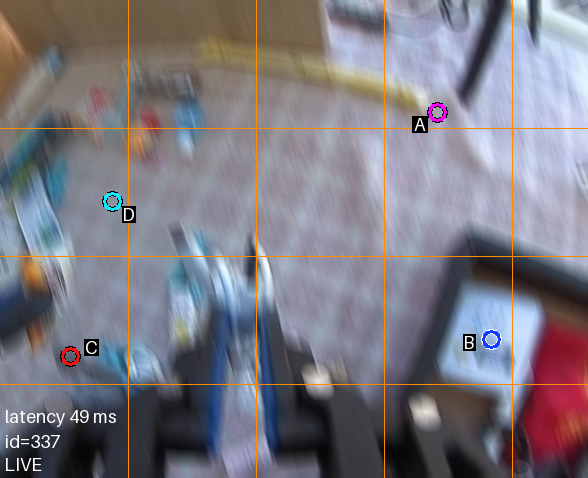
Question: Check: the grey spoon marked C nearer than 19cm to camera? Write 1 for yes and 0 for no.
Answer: 0

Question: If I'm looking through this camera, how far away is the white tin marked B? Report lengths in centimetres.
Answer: 19.9

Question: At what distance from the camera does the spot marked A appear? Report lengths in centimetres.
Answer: 28.0

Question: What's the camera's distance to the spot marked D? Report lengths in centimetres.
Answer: 32.2

